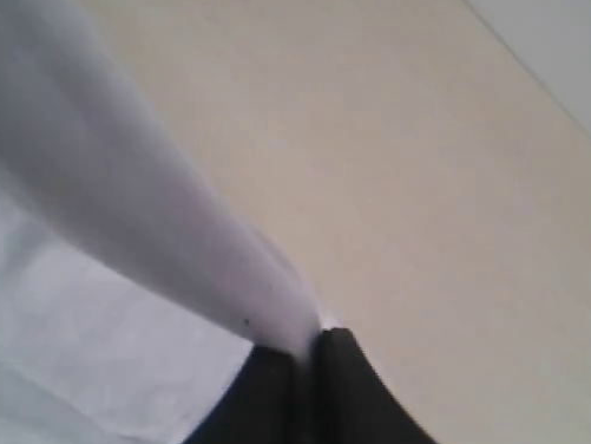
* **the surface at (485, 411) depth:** 27 cm
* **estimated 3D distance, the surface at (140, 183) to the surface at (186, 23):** 7 cm
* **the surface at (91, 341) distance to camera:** 23 cm
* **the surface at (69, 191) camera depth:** 23 cm
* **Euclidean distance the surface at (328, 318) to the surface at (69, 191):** 12 cm
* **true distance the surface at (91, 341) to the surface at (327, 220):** 11 cm
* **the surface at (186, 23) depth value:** 25 cm
